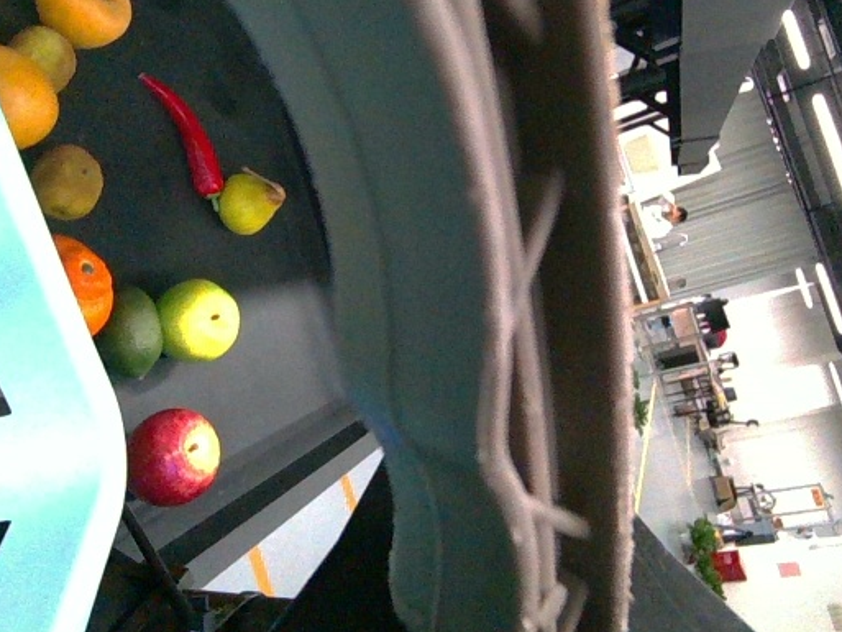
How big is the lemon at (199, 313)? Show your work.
Physical size ≈ 7.6 cm
Edge pixels: (199, 279), (199, 360)
Size in the image = 360 - 279 = 81 px
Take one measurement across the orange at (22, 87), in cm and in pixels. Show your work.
Physical size ≈ 7.1 cm
Edge pixels: (6, 46), (43, 137)
Size in the image = √((43 - 6)² + (137 - 46)²) = 98 px
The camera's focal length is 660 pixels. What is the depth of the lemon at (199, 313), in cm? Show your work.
Depth = focal length · physical size / size in the image = 660 · 7.6 / 81 = 61.9 cm
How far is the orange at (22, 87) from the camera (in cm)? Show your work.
Depth = focal length · physical size / size in the image = 660 · 7.1 / 98 = 47.8 cm
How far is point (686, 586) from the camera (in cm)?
6.5
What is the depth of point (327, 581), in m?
0.07
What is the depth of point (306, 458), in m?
0.77
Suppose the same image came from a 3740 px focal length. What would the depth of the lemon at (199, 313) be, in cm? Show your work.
Depth = focal length · physical size / size in the image = 3740 · 7.6 / 81 = 350.9 cm
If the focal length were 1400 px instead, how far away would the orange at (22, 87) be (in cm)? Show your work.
Depth = focal length · physical size / size in the image = 1400 · 7.1 / 98 = 101.4 cm
